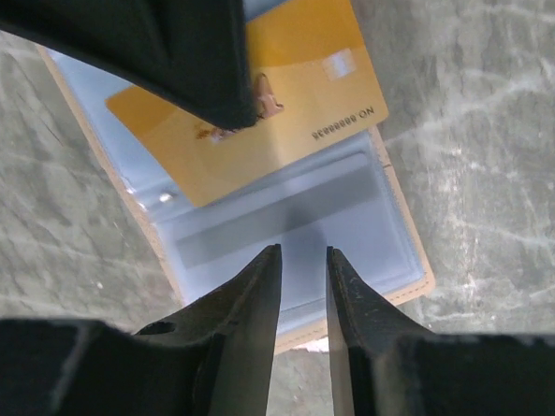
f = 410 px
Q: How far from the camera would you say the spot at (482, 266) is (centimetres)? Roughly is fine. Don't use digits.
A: Seventeen centimetres
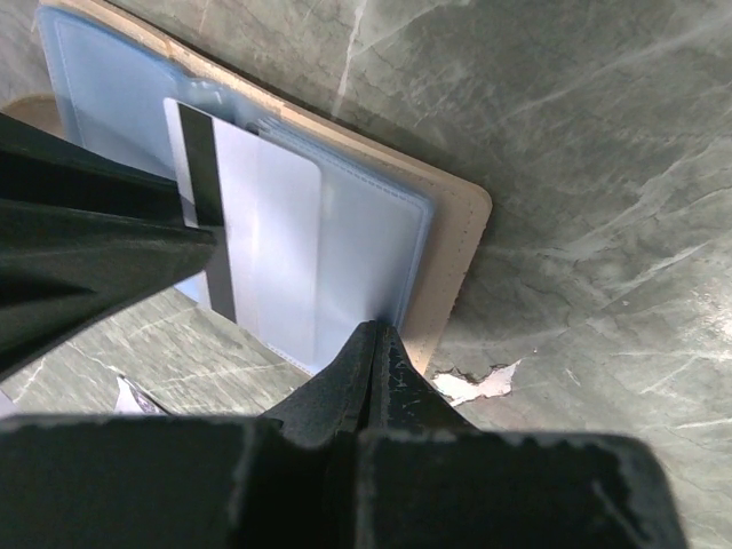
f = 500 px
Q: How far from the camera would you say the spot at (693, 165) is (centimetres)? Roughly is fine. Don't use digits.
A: Nine centimetres
